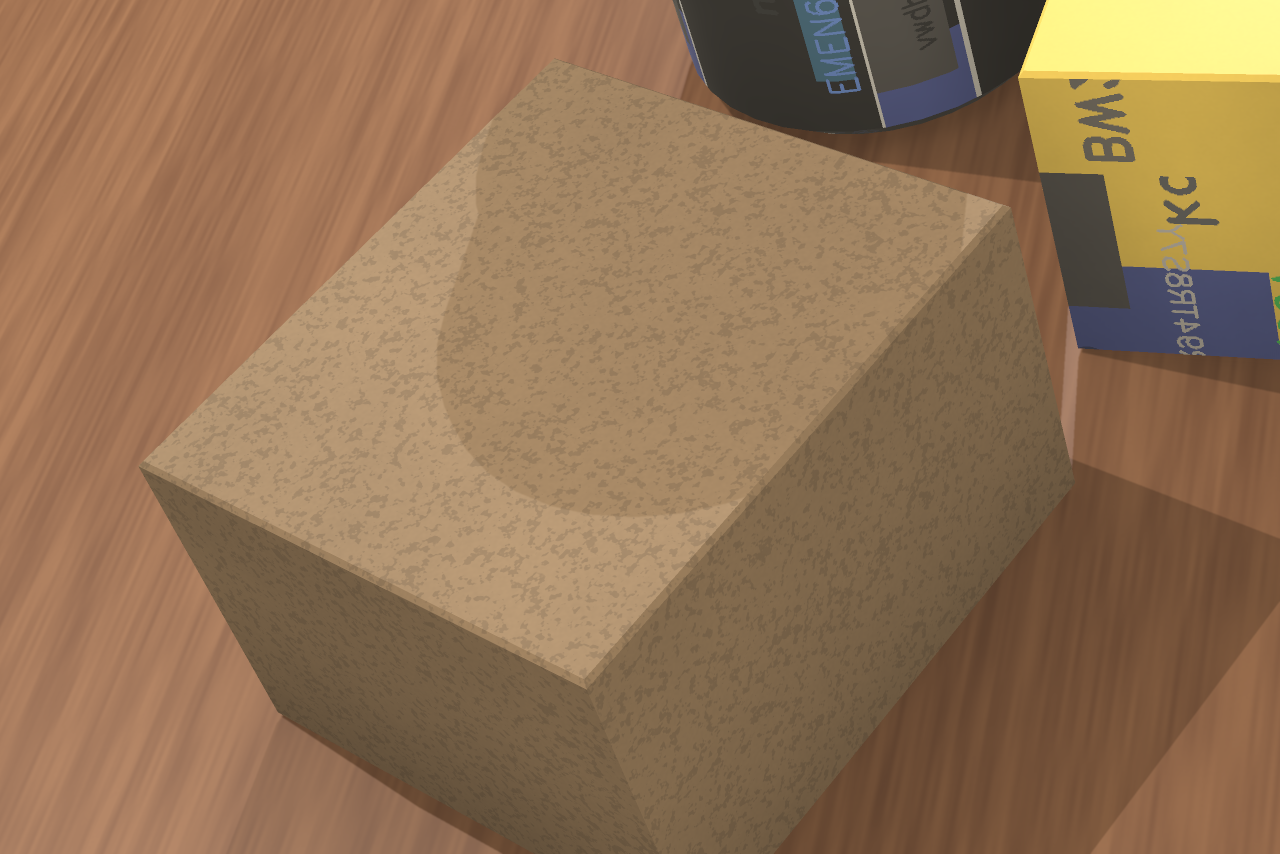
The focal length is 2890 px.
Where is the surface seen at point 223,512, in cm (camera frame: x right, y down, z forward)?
(-6.1, 1.3, 42.6)

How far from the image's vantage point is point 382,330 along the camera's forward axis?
1.451 ft

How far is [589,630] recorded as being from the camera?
1.275ft

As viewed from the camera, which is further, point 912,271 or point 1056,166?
point 1056,166

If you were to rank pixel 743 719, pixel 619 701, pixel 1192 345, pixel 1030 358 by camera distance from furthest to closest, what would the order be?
1. pixel 1192 345
2. pixel 1030 358
3. pixel 743 719
4. pixel 619 701

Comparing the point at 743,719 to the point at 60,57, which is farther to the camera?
the point at 60,57

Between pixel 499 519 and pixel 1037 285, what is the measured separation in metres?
0.135

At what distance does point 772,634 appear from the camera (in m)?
0.413

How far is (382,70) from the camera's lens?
0.596 meters

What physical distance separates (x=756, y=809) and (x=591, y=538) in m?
0.053

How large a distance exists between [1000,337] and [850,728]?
0.063m

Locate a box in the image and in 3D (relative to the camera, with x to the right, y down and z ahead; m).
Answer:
(627, 470), at (-0.002, 0.006, 0.408)

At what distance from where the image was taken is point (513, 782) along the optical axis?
0.427 metres

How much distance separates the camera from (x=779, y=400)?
1.342ft

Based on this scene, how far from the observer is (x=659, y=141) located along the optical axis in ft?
1.496

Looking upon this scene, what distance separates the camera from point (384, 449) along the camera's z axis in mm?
424

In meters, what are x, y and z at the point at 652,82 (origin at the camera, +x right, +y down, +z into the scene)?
(0.002, -0.068, 0.569)

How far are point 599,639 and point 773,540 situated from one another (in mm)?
33
